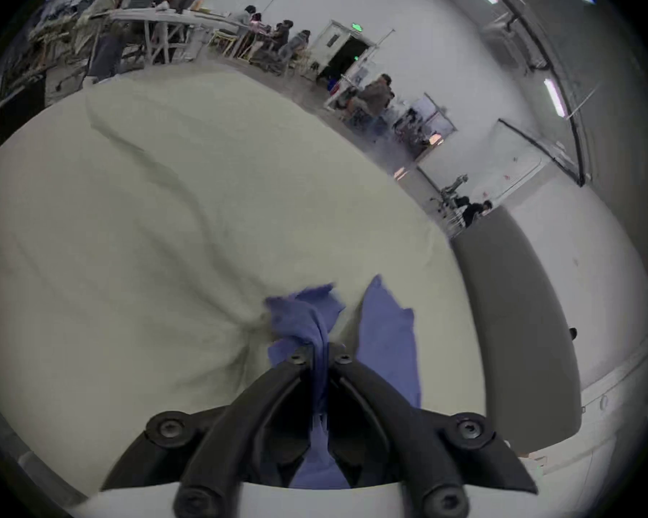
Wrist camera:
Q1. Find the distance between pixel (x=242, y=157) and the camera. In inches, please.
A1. 17.2 in.

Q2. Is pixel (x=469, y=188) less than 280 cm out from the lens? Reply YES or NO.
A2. NO.

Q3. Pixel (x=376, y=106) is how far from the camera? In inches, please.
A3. 119.6 in.

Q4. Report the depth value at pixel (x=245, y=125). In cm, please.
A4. 51.5 cm.

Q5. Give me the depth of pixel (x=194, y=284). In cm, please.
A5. 25.3 cm.

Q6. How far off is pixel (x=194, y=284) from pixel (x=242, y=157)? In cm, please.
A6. 34.0 cm.

